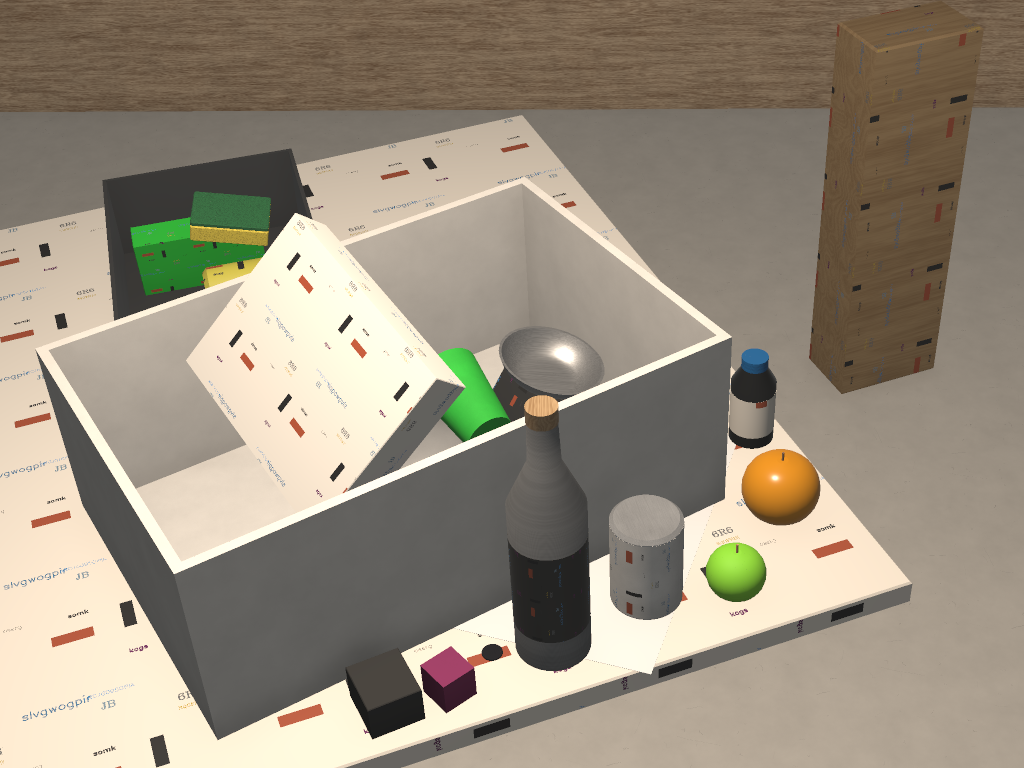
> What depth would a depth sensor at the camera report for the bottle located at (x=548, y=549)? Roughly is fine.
1.4 meters
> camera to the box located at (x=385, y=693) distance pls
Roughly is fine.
1.4 meters
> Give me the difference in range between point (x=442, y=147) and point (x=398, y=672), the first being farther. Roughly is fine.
0.9 meters
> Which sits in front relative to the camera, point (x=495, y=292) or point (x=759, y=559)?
point (x=759, y=559)
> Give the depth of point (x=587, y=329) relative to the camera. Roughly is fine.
1.8 meters
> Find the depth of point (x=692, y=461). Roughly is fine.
1.6 meters
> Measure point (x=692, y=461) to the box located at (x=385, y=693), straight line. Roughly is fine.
0.4 meters
